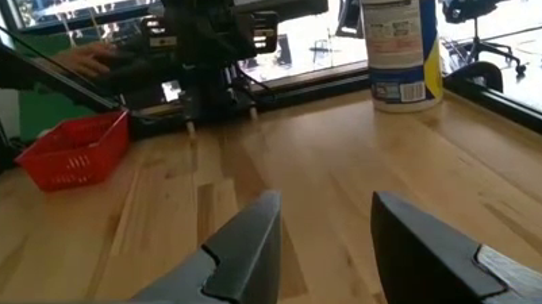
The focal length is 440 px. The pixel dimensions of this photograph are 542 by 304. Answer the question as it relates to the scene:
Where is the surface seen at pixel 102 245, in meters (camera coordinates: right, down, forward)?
(-0.175, 0.097, 0.469)

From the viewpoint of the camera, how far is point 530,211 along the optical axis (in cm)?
38.2

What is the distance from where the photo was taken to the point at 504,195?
41.2 cm

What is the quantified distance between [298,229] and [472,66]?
0.428 metres

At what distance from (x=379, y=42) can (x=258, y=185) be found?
27.2cm

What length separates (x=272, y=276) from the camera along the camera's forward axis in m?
0.087

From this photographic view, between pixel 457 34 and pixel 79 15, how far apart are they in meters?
2.873

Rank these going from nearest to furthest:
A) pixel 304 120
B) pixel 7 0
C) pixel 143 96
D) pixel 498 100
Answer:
pixel 498 100
pixel 304 120
pixel 143 96
pixel 7 0

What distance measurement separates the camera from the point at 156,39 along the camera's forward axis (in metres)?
0.539

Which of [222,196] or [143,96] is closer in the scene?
[222,196]

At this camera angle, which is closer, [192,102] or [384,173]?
[384,173]

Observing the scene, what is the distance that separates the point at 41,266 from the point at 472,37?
3.552 metres

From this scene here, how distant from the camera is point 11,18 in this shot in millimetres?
3154

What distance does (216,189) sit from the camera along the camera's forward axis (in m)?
0.529

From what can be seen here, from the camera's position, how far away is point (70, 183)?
0.612 m

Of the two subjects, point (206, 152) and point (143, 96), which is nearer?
point (206, 152)

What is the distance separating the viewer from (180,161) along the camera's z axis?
0.624m

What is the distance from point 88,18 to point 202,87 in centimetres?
293.7

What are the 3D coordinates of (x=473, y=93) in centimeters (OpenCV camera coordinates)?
(29.8, -8.6, 63.0)

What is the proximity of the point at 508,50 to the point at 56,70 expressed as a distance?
132.80 inches

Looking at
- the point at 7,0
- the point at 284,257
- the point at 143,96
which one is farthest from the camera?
the point at 7,0

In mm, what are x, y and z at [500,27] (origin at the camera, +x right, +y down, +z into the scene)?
(1843, -997, 3393)

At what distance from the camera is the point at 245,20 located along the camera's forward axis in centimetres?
56.8
